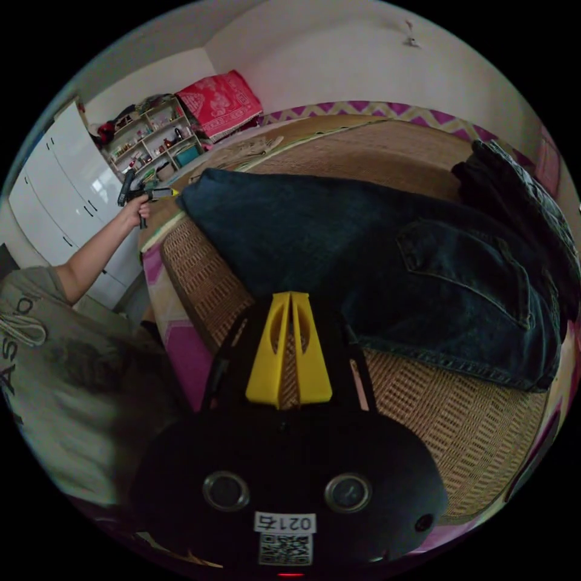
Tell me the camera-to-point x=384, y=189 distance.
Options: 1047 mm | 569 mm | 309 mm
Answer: 309 mm
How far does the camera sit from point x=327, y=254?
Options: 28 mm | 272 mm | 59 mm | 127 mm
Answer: 272 mm
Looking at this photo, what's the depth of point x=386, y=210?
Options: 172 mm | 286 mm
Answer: 286 mm
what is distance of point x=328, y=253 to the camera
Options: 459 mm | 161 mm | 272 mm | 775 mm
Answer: 272 mm
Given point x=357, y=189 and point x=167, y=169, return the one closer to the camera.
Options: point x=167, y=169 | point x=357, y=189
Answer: point x=357, y=189
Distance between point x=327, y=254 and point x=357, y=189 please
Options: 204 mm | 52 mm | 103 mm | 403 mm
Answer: 204 mm
